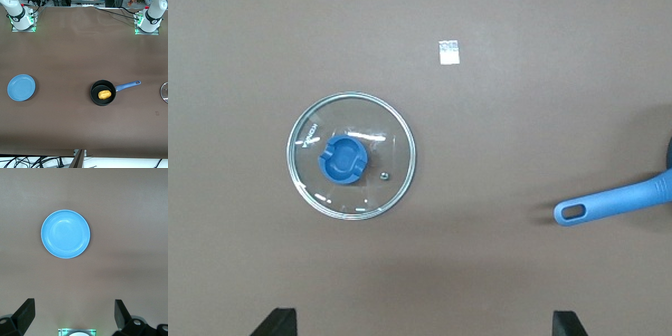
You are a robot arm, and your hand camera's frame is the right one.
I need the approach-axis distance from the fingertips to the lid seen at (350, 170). 378 millimetres
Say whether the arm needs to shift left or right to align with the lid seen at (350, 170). Left
